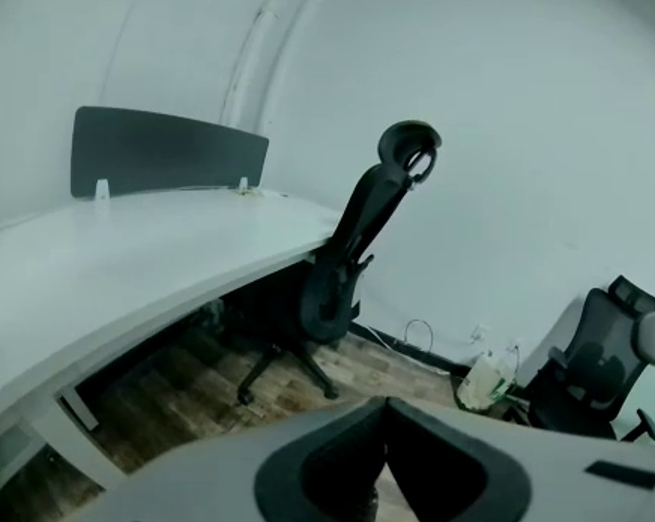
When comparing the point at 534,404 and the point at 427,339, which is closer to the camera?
the point at 534,404

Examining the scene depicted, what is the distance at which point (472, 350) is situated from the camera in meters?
1.147

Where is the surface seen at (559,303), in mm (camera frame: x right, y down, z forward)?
(1291, 212, 846)

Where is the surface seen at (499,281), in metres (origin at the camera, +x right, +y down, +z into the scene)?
(0.918, 0.092, 0.995)

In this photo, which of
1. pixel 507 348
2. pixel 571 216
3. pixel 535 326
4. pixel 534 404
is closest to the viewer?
pixel 534 404

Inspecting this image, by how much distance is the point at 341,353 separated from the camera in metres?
1.290

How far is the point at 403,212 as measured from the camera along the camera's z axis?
113.9cm

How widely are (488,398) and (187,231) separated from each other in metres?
1.414

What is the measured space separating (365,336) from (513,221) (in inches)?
44.46

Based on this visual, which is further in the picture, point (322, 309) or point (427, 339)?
point (427, 339)

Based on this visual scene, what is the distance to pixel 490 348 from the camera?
1093mm

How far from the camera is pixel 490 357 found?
3.425 feet

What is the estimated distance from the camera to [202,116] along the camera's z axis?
86.2cm

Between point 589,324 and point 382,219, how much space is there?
124.9 centimetres

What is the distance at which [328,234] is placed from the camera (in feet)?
2.396

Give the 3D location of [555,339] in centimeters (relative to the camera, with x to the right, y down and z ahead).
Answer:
(135.3, 45.6, 88.2)

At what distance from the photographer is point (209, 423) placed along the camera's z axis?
764 millimetres

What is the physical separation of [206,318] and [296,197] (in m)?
0.864

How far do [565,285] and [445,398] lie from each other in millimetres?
971

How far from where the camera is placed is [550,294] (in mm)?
867

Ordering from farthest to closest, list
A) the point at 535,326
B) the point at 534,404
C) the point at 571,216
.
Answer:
the point at 535,326
the point at 571,216
the point at 534,404

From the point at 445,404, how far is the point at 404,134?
1324mm
